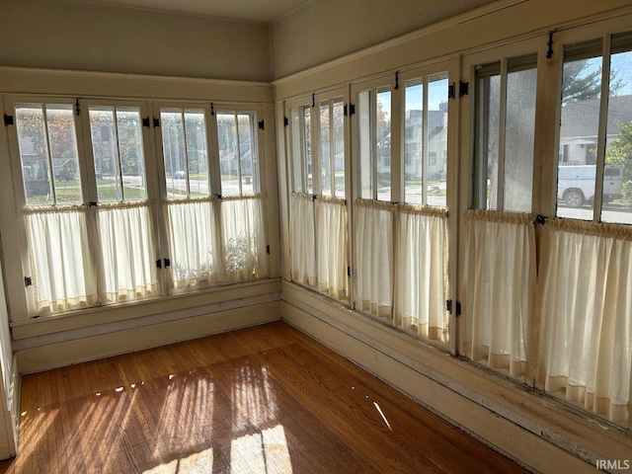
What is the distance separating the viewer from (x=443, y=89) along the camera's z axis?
2.71 metres

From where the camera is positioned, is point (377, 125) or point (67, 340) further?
point (67, 340)

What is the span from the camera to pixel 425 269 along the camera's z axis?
9.70 feet

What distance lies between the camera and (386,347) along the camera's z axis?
3.36 m

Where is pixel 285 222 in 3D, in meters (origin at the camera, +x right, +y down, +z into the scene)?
(-0.30, -0.14, 4.60)

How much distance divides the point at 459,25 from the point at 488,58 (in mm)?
283

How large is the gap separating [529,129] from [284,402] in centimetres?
228

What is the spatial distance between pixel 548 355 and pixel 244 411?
6.27 ft

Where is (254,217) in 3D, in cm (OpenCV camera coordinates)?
(-61, -19, 457)

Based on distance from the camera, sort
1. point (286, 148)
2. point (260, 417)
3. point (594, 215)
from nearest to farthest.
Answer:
point (594, 215) → point (260, 417) → point (286, 148)

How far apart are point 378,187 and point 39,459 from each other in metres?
2.68

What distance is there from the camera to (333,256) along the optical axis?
12.7ft

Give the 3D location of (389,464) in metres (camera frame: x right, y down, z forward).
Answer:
(0.40, 1.23, 2.51)

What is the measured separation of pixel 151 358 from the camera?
4000 millimetres

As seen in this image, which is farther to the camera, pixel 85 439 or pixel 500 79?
pixel 85 439

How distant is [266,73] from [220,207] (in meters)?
1.38

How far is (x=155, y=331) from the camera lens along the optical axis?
4.23 metres

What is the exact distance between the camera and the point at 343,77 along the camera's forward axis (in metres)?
3.49

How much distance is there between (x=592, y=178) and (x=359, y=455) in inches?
73.2

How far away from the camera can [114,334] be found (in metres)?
4.05

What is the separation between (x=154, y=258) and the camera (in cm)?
412

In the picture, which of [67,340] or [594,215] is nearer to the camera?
[594,215]

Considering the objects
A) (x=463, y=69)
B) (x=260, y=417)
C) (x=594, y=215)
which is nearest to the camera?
(x=594, y=215)
